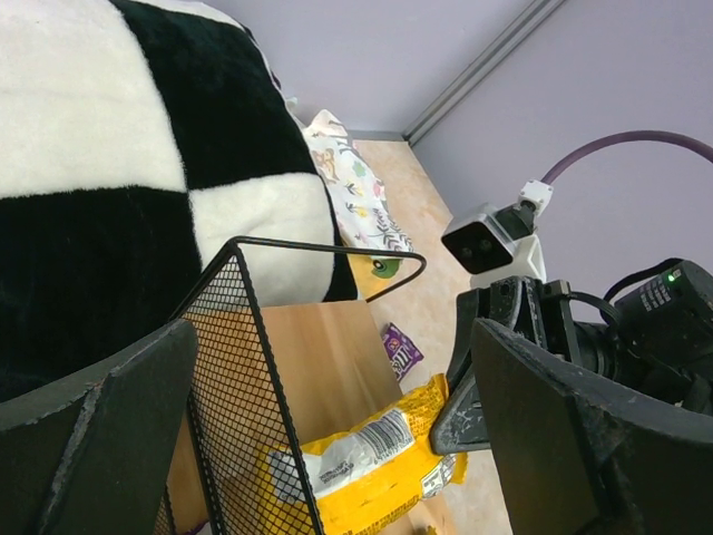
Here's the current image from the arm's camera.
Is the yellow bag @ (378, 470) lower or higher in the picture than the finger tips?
The yellow bag @ (378, 470) is lower in the picture.
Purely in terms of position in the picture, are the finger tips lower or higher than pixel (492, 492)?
In the picture, the finger tips appear higher than pixel (492, 492).
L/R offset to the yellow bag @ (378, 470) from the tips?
Centering the tool tip on the yellow bag calls for a sideways translation of 22 mm right.
